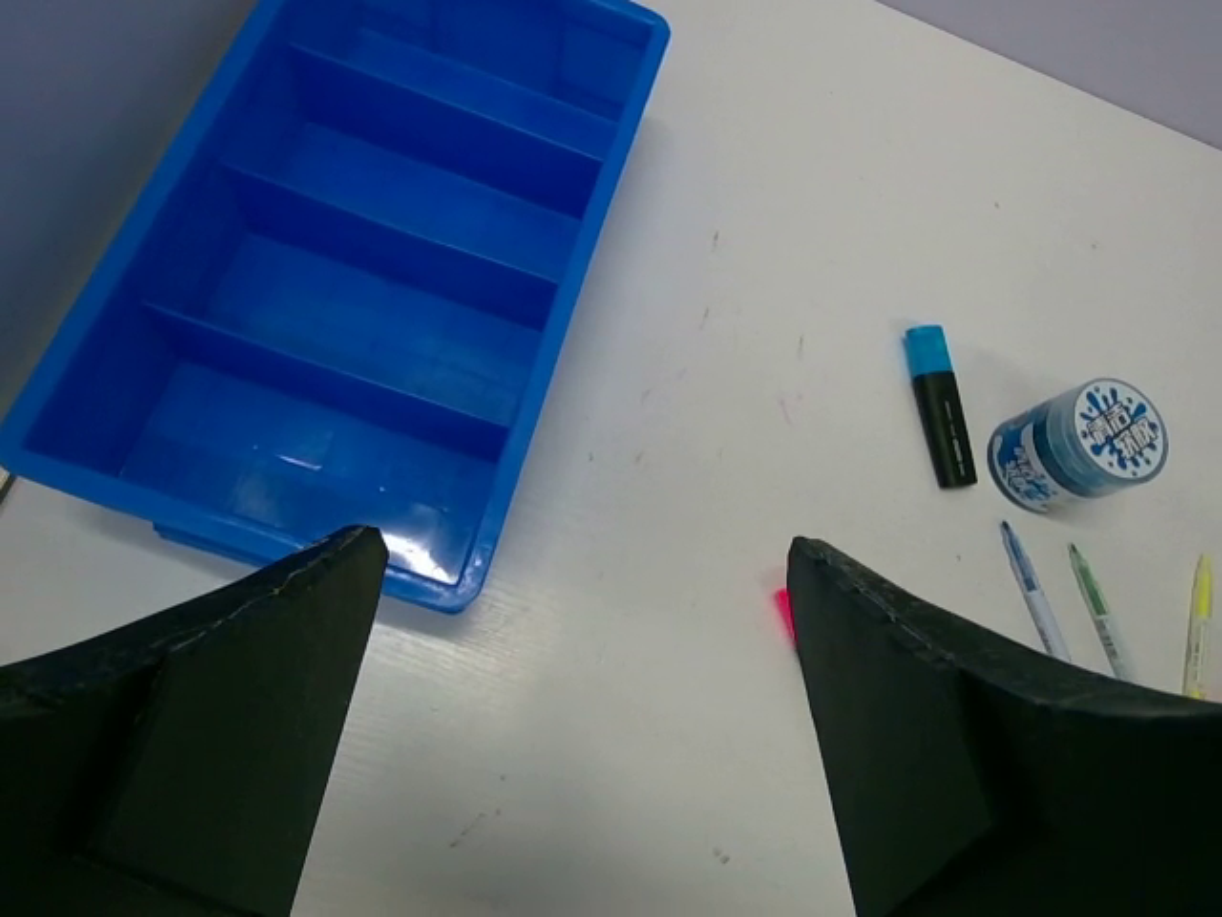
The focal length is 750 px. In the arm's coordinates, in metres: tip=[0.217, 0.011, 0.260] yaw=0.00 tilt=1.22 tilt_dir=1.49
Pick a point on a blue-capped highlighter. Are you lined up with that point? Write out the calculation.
Blue-capped highlighter: at (936, 386)
Going straight down, the gripper lands at: (494, 651)
Gap right in the picture ~ 0.262 m
Gap up in the picture ~ 0.165 m
Picture right, in the arm's axes = (cos(yaw), sin(yaw)) = (cos(0.00), sin(0.00)) = (1.000, 0.000)
Picture up, in the arm's axes = (-sin(yaw), cos(yaw)) = (0.000, 1.000)
Move = gap right * picture right + gap up * picture up = 0.262 * (1.000, 0.000) + 0.165 * (0.000, 1.000) = (0.262, 0.165) m
Goal = tip + move = (0.217, 0.011) + (0.262, 0.165) = (0.479, 0.176) m
Length of the move = sqrt(0.262**2 + 0.165**2) = 0.310 m
Lined up (within 0.02 m)? 0.310 >= 0.02, so no
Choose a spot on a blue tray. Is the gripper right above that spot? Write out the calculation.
Blue tray: at (367, 276)
Going straight down, the gripper lands at: (494, 651)
Gap right in the picture ~ -0.084 m
Gap up in the picture ~ 0.204 m
Picture right, in the arm's axes = (cos(yaw), sin(yaw)) = (cos(0.00), sin(0.00)) = (1.000, 0.000)
Picture up, in the arm's axes = (-sin(yaw), cos(yaw)) = (0.000, 1.000)
Move = gap right * picture right + gap up * picture up = -0.084 * (1.000, 0.000) + 0.204 * (0.000, 1.000) = (-0.084, 0.204) m
Goal = tip + move = (0.217, 0.011) + (-0.084, 0.204) = (0.133, 0.215) m
Length of the move = sqrt((-0.084)**2 + 0.204**2) = 0.221 m
Lined up (within 0.02 m)? 0.221 >= 0.02, so no
